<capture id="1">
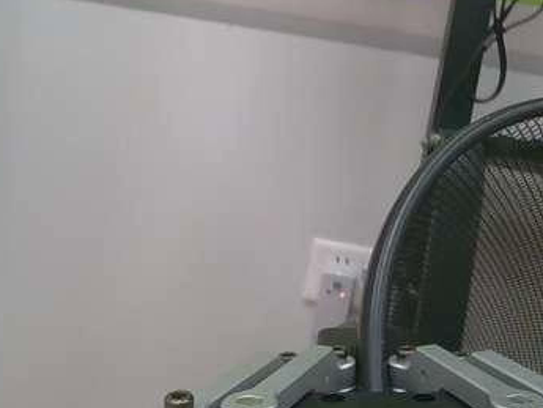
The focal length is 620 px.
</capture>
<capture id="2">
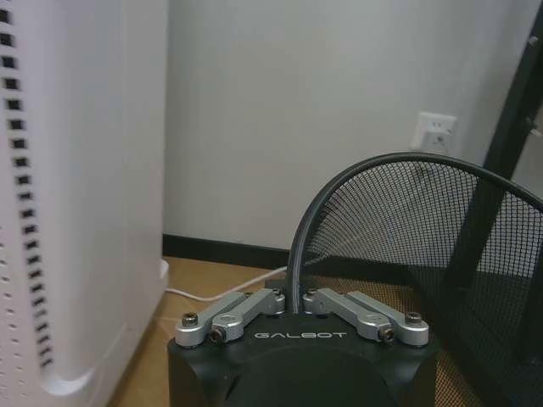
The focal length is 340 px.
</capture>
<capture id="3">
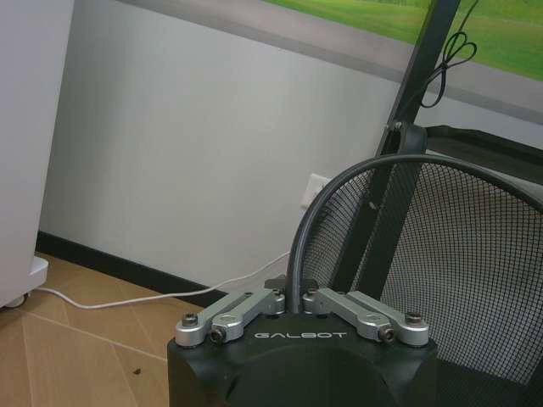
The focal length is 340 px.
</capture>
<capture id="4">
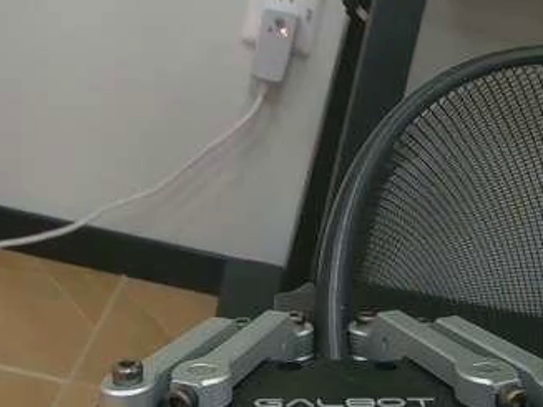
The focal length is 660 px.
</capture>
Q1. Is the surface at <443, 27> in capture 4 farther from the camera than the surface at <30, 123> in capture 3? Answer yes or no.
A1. Yes.

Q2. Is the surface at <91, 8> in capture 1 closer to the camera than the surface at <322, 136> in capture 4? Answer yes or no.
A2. No.

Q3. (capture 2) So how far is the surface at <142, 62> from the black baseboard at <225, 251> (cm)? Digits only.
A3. 50.4

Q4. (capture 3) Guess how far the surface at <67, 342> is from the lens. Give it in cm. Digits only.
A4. 64.3

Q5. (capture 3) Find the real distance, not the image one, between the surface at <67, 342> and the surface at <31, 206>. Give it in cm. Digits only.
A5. 27.0

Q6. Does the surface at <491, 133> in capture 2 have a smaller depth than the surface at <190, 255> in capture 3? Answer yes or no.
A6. Yes.

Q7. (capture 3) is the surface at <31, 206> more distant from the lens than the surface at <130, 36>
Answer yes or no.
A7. No.

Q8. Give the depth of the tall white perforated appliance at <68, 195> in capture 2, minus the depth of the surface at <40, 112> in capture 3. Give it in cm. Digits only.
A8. -27.0

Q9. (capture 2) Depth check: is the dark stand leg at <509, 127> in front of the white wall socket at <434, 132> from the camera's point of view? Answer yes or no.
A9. Yes.

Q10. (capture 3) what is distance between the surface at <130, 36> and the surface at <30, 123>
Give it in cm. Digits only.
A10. 37.2

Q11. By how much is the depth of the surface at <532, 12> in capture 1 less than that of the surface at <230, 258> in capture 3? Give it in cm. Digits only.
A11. 12.2

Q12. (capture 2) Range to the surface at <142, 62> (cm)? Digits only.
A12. 42.4

